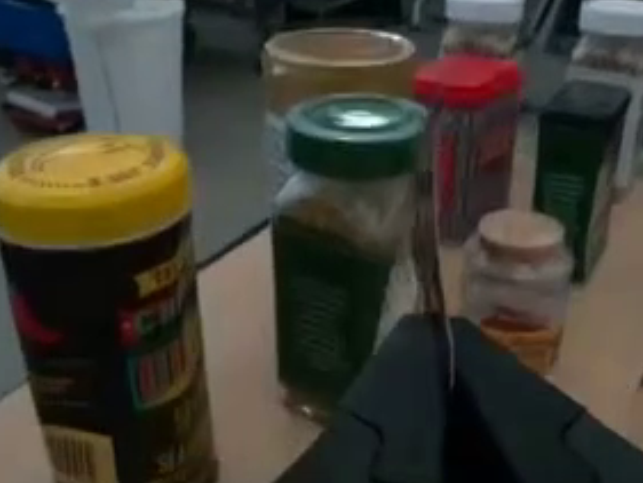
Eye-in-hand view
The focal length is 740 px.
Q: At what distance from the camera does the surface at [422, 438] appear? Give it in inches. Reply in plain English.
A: Relative to the camera, the surface at [422, 438] sits at a depth of 2.7 in.
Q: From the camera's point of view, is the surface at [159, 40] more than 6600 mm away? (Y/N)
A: N
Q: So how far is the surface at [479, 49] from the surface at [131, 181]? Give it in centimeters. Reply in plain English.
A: Measured in 3D, the distance from the surface at [479, 49] to the surface at [131, 181] is 29.0 cm.
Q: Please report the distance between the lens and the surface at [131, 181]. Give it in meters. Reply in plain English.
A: The surface at [131, 181] appears at a camera distance of 0.178 m.
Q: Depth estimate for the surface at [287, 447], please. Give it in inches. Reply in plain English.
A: The distance from the camera to the surface at [287, 447] is 10.0 in.
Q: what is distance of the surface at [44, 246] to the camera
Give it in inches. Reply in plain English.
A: The surface at [44, 246] is at a depth of 6.9 in.
